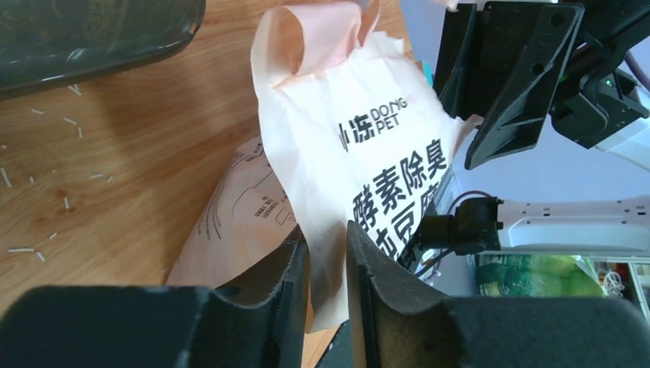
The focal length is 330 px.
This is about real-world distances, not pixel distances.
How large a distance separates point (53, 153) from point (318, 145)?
0.175 m

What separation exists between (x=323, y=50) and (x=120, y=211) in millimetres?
182

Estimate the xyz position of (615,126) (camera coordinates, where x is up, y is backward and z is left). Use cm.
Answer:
(6.0, -32.1, -27.9)

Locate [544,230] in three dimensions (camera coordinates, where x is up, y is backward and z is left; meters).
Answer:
(-0.064, -0.485, -0.315)

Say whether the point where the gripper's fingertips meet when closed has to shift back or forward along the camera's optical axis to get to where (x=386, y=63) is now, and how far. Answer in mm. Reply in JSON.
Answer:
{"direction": "forward", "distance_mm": 46}

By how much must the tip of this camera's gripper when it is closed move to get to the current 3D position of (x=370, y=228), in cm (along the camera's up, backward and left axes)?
(-0.3, -1.8, -2.1)

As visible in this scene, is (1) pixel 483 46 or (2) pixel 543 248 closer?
(1) pixel 483 46

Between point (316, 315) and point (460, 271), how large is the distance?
770 mm

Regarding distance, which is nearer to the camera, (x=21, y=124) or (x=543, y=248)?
(x=21, y=124)

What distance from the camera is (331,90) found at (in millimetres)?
157

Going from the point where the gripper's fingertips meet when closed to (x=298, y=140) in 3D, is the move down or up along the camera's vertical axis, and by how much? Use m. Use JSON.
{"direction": "up", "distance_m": 0.036}

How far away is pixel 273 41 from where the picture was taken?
0.128m

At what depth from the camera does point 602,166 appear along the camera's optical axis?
2.303 ft

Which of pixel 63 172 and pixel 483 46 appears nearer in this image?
pixel 63 172

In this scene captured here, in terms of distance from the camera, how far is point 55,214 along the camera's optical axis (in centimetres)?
19.8

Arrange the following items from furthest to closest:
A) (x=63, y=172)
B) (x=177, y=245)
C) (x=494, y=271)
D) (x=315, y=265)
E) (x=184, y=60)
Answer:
(x=494, y=271) > (x=184, y=60) > (x=177, y=245) > (x=63, y=172) > (x=315, y=265)

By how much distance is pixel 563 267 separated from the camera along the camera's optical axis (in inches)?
32.27

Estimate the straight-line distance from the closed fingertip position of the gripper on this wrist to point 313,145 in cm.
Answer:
3.7

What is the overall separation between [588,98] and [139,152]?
0.389 meters

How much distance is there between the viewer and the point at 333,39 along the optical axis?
0.470 ft

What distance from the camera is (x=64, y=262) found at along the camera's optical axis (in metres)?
0.199

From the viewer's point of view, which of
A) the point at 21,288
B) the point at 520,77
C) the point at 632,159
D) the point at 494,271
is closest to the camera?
the point at 21,288

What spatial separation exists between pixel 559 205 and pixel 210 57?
51.0 cm

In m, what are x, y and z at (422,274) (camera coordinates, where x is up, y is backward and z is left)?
(-0.161, -0.614, -0.170)

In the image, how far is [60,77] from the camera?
0.508ft

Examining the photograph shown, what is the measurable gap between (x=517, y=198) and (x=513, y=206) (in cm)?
35.4

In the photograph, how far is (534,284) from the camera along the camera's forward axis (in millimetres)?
832
